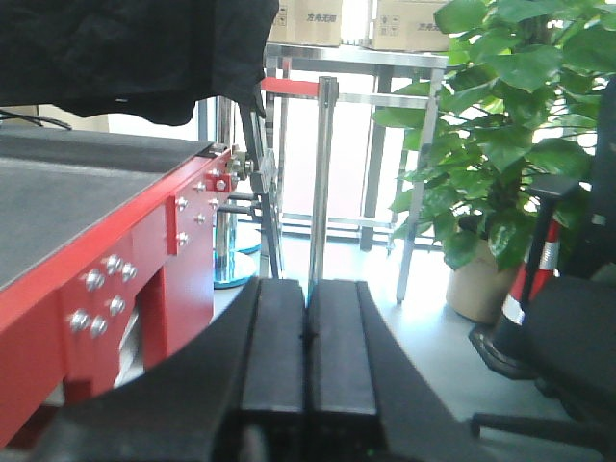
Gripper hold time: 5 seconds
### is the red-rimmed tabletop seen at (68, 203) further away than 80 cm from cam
No.

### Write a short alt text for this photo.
A gripper's view of a workspace with a red-edged table, a metal shelf and a leafy potted plant.

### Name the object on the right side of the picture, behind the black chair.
A leafy green potted plant

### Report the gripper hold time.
The gripper hold time is 5 seconds.

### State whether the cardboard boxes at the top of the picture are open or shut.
Shut

